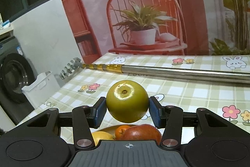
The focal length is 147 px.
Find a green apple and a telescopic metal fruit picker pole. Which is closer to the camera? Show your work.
Green apple: pixel (127, 101), depth ≈ 12.5 cm
Telescopic metal fruit picker pole: pixel (203, 73), depth ≈ 34.8 cm
Comparison: 12.5 < 34.8
Closer: green apple
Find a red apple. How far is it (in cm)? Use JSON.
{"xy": [143, 132], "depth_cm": 20.6}
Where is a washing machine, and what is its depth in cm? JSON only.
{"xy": [11, 75], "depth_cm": 112.3}
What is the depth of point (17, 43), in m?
1.26
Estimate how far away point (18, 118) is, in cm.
102.0
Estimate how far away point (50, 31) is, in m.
1.33
